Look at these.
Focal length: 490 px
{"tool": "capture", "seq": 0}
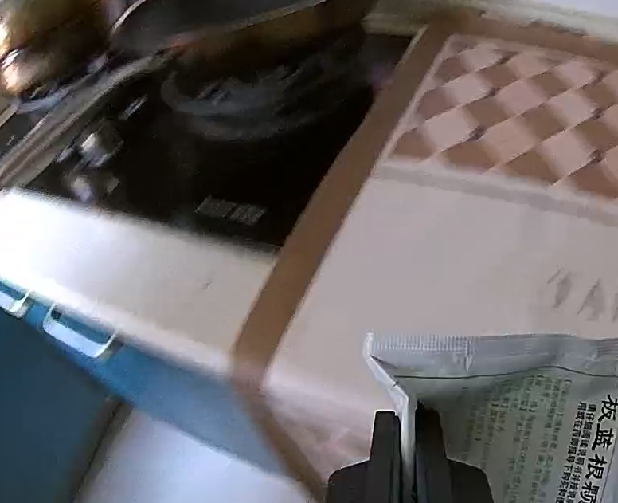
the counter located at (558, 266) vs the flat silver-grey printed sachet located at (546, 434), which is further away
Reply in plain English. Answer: The farther one is the counter.
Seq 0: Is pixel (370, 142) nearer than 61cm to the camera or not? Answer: yes
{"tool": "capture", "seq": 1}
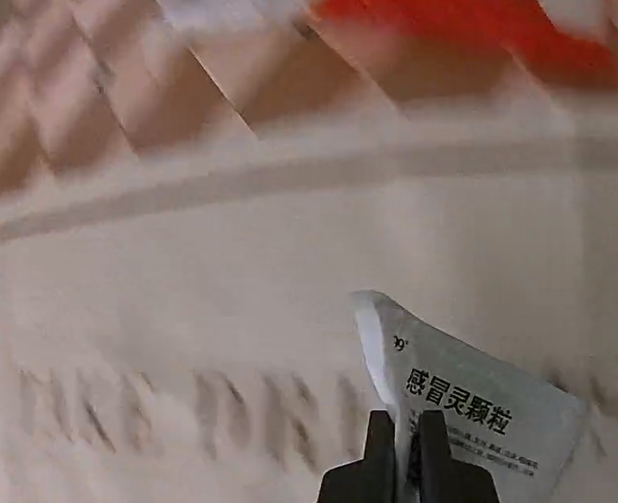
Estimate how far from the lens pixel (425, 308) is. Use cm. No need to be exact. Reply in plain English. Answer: I'd estimate 14cm.
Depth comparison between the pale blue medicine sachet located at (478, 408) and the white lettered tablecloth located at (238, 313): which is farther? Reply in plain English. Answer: The white lettered tablecloth is further.
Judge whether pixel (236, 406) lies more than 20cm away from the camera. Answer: no
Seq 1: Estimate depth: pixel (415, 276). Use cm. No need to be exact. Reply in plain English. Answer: Around 14cm.
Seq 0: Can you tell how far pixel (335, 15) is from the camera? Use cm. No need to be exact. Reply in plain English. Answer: Roughly 40cm from the viewpoint.
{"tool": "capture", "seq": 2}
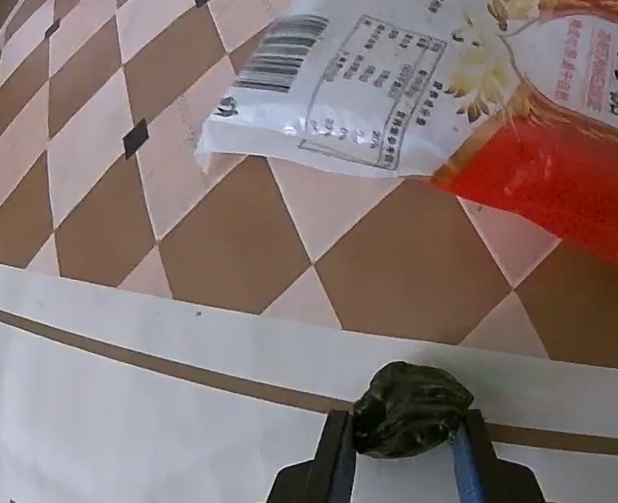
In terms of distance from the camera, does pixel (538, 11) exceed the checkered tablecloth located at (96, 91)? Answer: no
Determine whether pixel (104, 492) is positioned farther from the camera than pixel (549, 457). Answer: yes
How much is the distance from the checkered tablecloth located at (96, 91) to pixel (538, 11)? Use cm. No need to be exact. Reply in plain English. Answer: approx 19cm
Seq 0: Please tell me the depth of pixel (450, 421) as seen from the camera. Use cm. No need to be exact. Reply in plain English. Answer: Somewhere near 11cm.
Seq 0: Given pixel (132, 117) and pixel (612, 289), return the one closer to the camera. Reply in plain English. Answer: The closer one is pixel (612, 289).
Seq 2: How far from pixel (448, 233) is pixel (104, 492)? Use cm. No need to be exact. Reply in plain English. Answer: ~14cm
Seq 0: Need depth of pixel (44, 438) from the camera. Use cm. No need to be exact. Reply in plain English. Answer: It's roughly 95cm from the lens.
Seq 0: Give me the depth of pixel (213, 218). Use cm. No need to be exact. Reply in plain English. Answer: It's roughly 43cm from the lens.
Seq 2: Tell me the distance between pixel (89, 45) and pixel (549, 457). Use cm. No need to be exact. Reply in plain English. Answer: Close to 27cm.
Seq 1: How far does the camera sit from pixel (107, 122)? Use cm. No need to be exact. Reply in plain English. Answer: Somewhere near 21cm.
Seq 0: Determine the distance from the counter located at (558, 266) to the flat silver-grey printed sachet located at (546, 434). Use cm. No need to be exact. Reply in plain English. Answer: My estimate is 26cm.
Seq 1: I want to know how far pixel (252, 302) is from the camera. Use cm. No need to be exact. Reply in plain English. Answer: The depth is 16cm.
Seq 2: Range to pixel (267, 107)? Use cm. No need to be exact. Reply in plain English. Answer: Estimated at 14cm.
